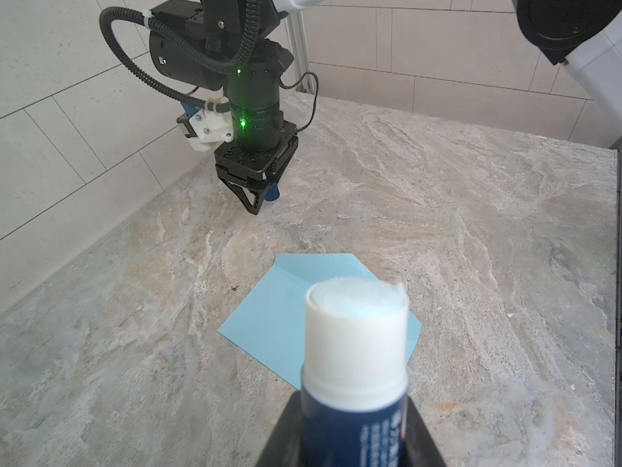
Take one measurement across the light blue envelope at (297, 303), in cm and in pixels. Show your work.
Physical size ≈ 16.2 cm
Opposite edges: (258, 360), (333, 253)
Size in the image = √((333 − 258)² + (360 − 253)²) = 131 px
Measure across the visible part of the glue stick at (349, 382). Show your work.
Physical size ≈ 2.4 cm
Opposite edges: (301, 382), (408, 382)
Size in the image = 408 − 301 = 107 px
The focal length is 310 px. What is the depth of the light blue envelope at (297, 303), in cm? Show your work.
Distance from the camera = focal length × physical size / size in the image = 310 × 16.2 / 131 = 38.3 cm
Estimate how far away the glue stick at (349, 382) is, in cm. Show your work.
Distance from the camera = focal length × physical size / size in the image = 310 × 2.4 / 107 = 7.0 cm
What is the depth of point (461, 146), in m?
0.592
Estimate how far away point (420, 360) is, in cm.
34.3
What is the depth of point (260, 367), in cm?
35.5
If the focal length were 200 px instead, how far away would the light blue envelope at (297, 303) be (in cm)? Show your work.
Distance from the camera = focal length × physical size / size in the image = 200 × 16.2 / 131 = 24.7 cm
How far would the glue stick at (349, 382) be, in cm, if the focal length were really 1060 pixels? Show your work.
Distance from the camera = focal length × physical size / size in the image = 1060 × 2.4 / 107 = 23.8 cm
